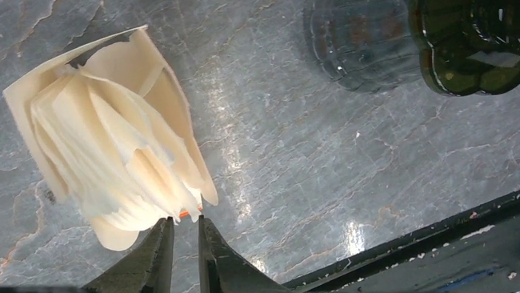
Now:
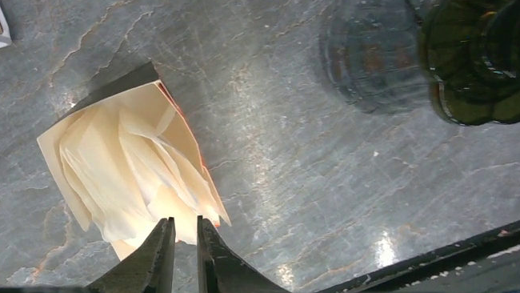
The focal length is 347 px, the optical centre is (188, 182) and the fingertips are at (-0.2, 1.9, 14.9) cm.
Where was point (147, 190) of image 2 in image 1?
[129, 158]
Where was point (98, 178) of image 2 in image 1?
[74, 141]
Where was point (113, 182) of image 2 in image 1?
[92, 148]
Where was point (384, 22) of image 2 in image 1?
out of view
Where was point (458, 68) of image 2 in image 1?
[449, 36]
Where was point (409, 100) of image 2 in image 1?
[395, 74]
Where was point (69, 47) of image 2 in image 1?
[38, 12]
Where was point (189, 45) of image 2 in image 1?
[169, 15]
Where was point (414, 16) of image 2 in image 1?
out of view
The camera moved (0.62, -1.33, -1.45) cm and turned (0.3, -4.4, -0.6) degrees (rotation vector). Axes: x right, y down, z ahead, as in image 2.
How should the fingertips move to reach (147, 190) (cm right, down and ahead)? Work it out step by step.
In image 1: (129, 158)
Lens distortion: small
With the camera's turn undone = (129, 158) rotated by (-0.3, 4.4, 0.6) degrees = (156, 160)
Shift in y = 160 − 190 = -30 px
Pixels from centre = 160 − 182 = -22 px
Depth = (focal length × move down − pixels from centre × move ahead) / shift = (347 × (-1.33) − (-22) × (-1.45)) / (-30) = (-461.51 − 31.9) / (-30) = -493.41 / (-30) = 16.4 cm
Right of the camera = (x − centre x) × depth / focal length = (147 − 188) × 16.4 / 347 = -1.9 cm
Down from the camera = (y − centre y) × depth / focal length = (190 − 182) × 16.4 / 347 = 0.4 cm
From the fingertips = (right, down, depth) − fingertips = (-1.9, 0.4, 16.4) − (-0.2, 1.9, 14.9) = (-1.7, -1.5, 1.5) cm
Between the fingers? no
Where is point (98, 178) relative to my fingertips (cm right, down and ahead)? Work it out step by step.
In image 1: (74, 141)
Lens distortion: small
With the camera's turn undone = (74, 141) rotated by (-0.3, 4.4, 0.6) degrees = (103, 143)
Shift in y = 143 − 178 = -35 px
Pixels from centre = 143 − 182 = -39 px
Depth = (focal length × move down − pixels from centre × move ahead) / shift = (347 × (-1.33) − (-39) × (-1.45)) / (-35) = (-461.51 − 56.55) / (-35) = -518.06 / (-35) = 14.8 cm
Right of the camera = (x − centre x) × depth / focal length = (98 − 188) × 14.8 / 347 = -3.8 cm
Down from the camera = (y − centre y) × depth / focal length = (178 − 182) × 14.8 / 347 = -0.2 cm
From the fingertips = (right, down, depth) − fingertips = (-3.8, -0.2, 14.8) − (-0.2, 1.9, 14.9) = (-3.6, -2.1, -0.1) cm
Between the fingers? no
